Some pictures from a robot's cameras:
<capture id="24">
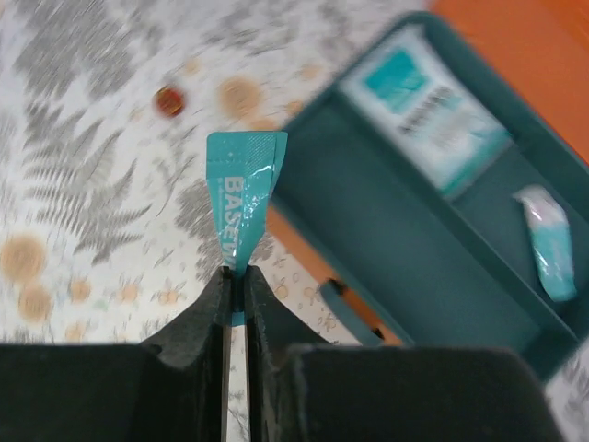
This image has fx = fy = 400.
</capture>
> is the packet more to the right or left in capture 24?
right
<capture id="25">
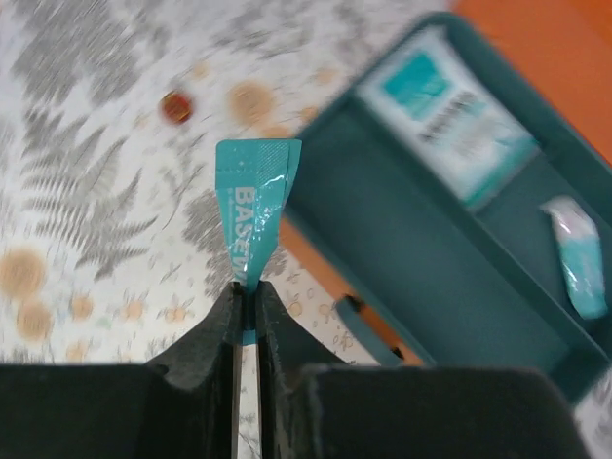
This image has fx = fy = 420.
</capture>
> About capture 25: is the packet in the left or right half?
right
